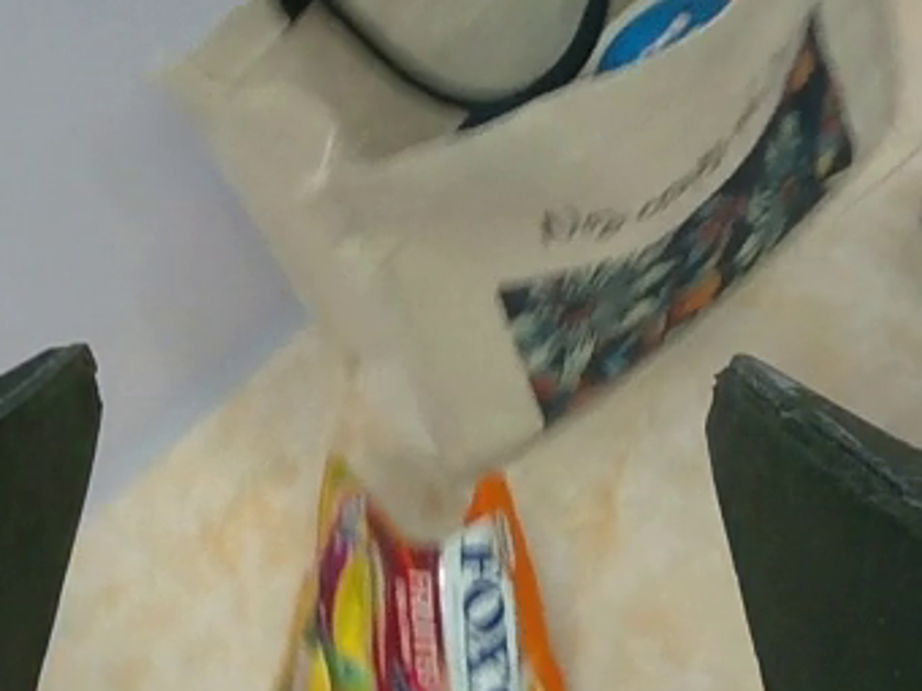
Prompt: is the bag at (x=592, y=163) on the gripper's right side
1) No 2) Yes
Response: 2)

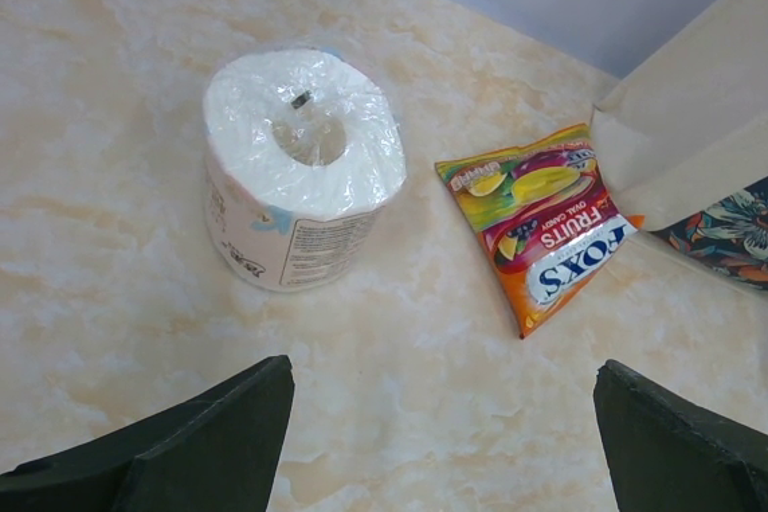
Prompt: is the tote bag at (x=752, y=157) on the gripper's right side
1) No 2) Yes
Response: 2)

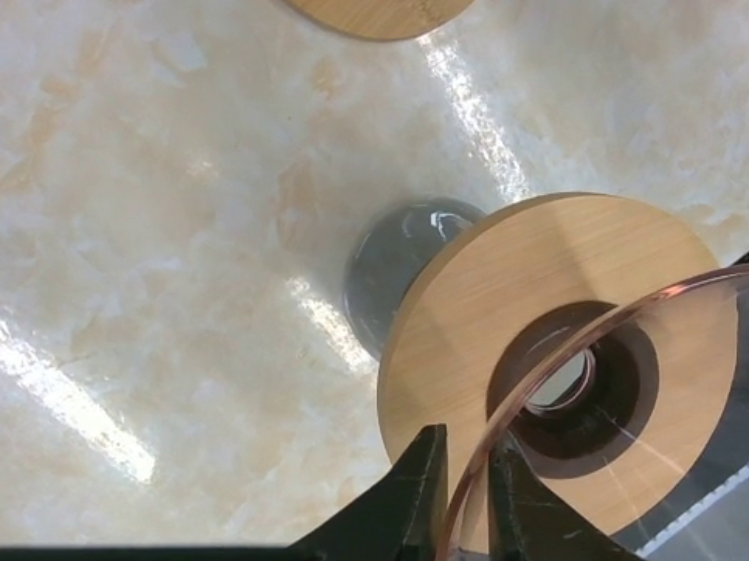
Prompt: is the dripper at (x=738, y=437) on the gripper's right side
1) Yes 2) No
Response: 1)

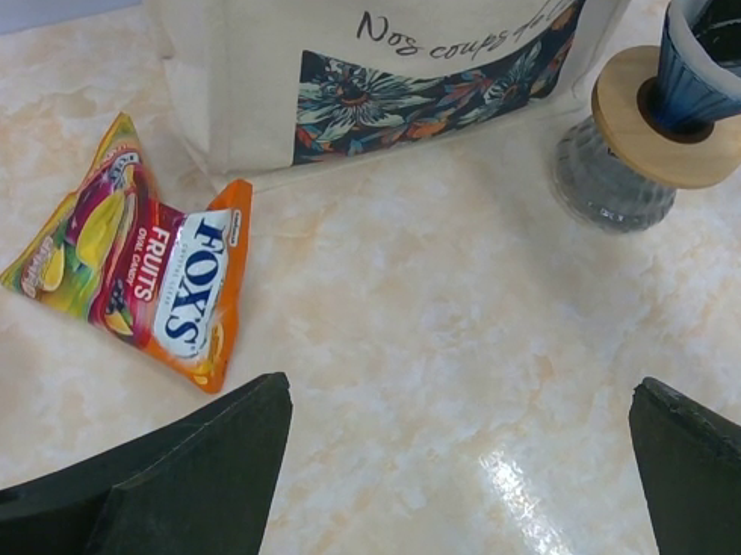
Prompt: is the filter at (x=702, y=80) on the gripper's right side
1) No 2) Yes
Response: 2)

